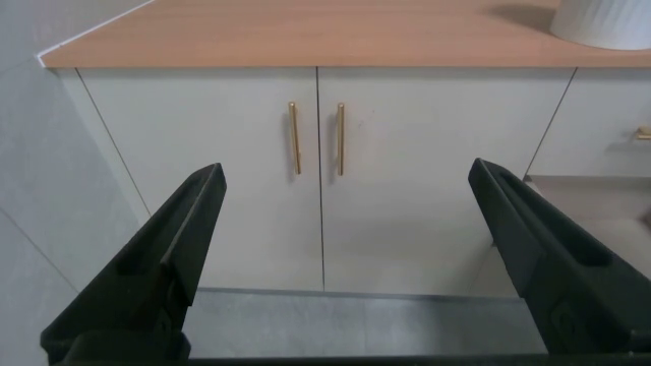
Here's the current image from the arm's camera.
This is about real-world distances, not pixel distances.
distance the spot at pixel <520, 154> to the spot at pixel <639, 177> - 25.5 centimetres
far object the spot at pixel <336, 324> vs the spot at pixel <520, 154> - the spot at pixel <336, 324>
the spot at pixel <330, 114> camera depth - 56.8 centimetres
